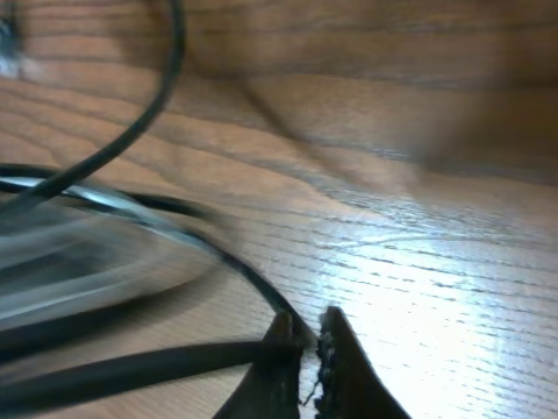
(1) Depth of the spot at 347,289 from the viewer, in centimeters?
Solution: Around 14.8 centimeters.
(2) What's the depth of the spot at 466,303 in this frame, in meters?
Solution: Around 0.125 meters.
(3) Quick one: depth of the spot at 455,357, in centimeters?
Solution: Around 13.1 centimeters.
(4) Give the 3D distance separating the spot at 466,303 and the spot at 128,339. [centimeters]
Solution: Around 19.5 centimeters.
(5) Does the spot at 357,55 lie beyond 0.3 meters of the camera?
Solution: No.
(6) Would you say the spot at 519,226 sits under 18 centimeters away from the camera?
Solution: Yes.
